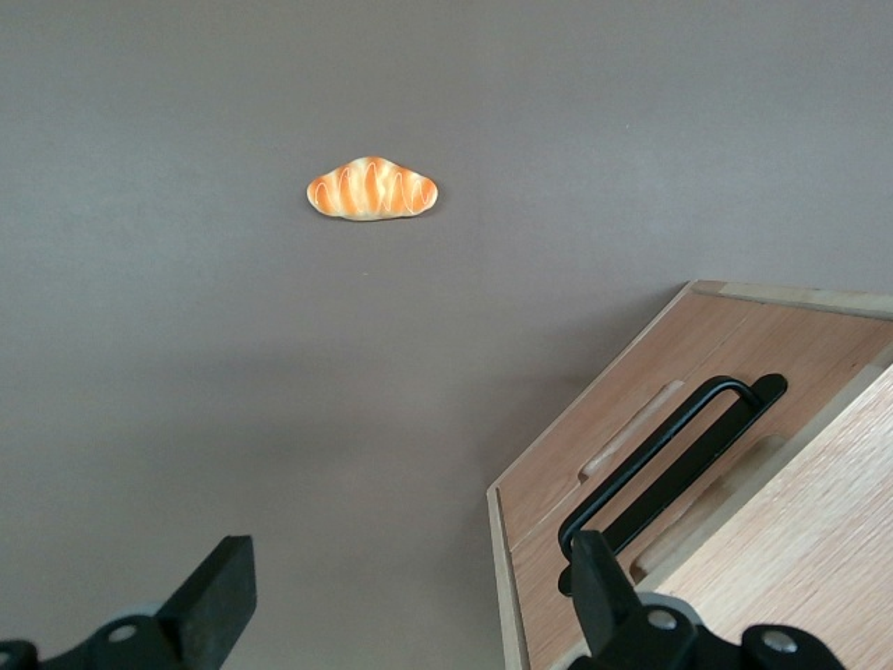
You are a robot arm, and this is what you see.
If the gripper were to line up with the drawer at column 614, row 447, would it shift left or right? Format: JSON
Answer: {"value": "right"}
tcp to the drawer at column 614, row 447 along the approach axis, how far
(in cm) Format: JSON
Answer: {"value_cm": 26.4}
